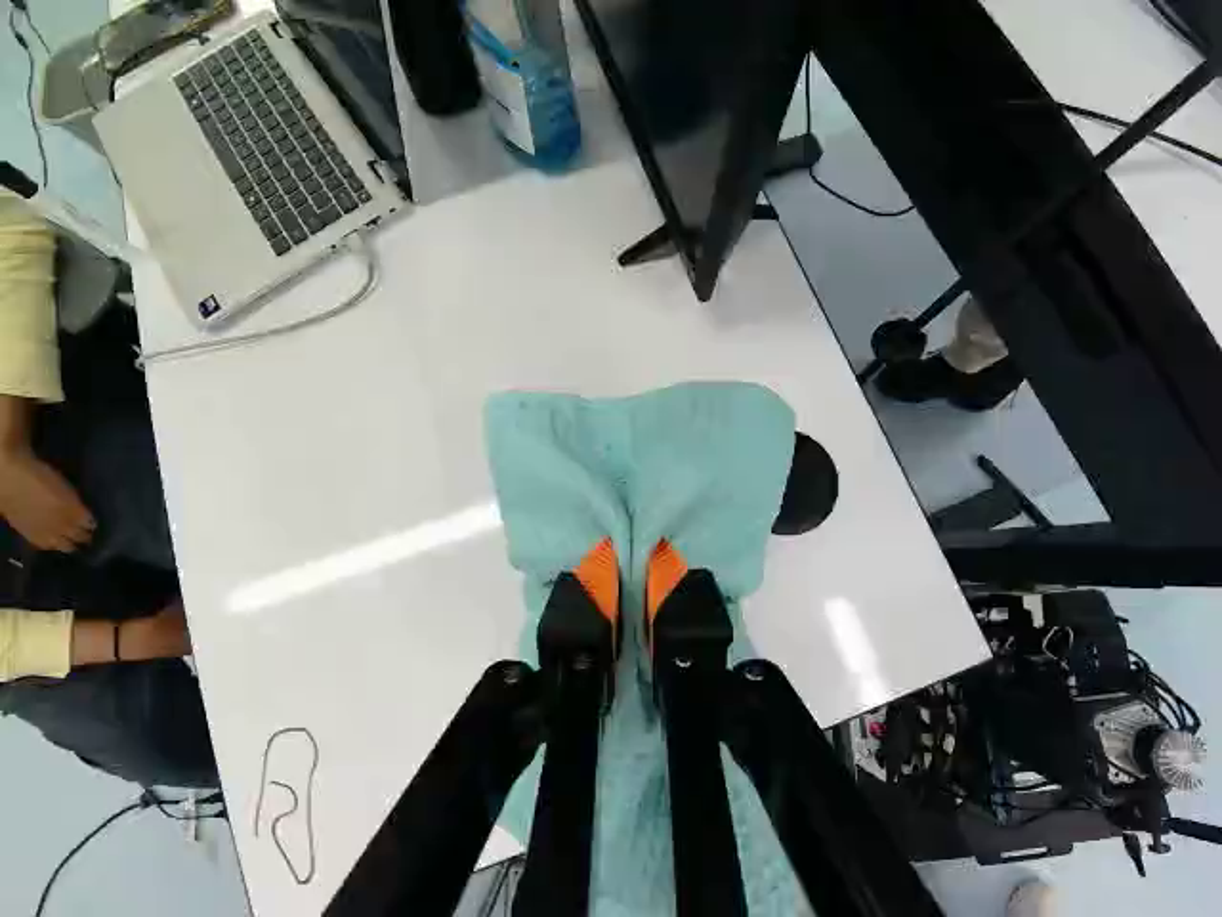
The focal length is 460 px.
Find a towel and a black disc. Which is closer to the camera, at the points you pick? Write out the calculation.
Towel: at (718, 449), depth: about 22.2 cm
Black disc: at (810, 486), depth: about 37.0 cm
Comparison: 22.2 < 37.0
Closer: towel
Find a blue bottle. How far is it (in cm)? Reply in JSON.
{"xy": [533, 98], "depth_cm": 36.7}
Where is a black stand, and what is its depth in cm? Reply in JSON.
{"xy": [655, 245], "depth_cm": 40.4}
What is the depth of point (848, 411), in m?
0.387
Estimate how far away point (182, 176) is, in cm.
42.9
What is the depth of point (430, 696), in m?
0.348
